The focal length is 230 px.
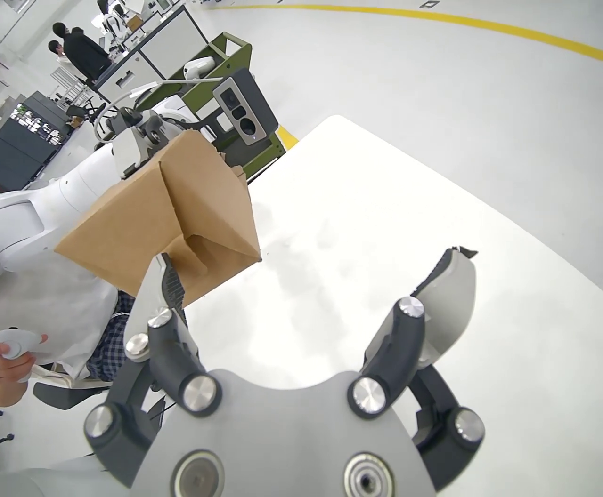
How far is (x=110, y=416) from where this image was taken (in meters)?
0.057

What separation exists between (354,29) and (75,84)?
378.5 centimetres

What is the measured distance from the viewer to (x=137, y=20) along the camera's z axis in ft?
6.574

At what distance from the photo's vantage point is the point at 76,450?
1.241 m

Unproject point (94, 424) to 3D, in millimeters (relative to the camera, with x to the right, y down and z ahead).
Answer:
(-53, 50, 54)

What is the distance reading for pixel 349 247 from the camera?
40.4 cm

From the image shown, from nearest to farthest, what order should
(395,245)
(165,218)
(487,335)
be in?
(165,218)
(487,335)
(395,245)

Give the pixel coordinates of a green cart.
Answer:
[207, 88]

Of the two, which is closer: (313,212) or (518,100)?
(313,212)

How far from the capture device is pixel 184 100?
23.94 inches

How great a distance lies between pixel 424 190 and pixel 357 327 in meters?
0.259

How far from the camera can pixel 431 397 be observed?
71mm

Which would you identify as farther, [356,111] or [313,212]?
[356,111]

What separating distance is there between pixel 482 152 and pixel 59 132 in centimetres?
473.7

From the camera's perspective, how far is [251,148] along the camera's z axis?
1002mm

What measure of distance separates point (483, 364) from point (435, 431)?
0.969ft

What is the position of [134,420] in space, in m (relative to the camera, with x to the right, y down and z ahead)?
(-0.047, 0.054, 0.062)

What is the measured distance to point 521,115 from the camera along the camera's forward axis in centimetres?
91.8
